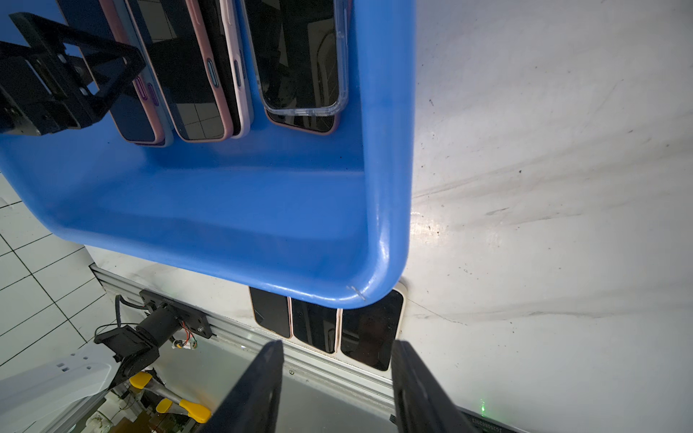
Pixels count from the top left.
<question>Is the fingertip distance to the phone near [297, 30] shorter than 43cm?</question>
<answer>yes</answer>
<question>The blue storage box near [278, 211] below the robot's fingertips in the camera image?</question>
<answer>No.</answer>
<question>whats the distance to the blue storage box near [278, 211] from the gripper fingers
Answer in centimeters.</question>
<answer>The blue storage box near [278, 211] is 13.0cm away.</answer>
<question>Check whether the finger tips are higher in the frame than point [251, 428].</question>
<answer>Yes.</answer>
